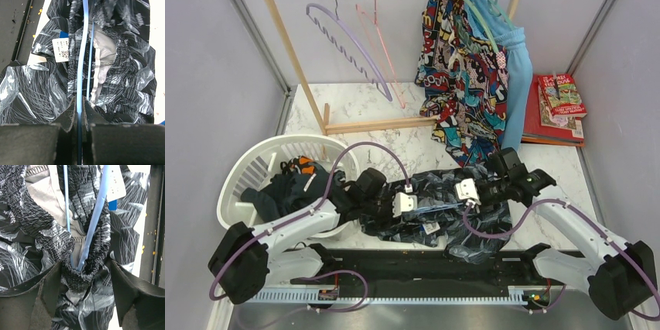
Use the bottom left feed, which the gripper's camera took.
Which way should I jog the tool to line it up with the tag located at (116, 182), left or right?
right
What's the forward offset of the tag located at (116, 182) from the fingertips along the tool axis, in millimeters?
77 mm
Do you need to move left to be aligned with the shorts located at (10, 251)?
yes
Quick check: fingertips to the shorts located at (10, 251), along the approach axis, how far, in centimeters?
1.8 cm
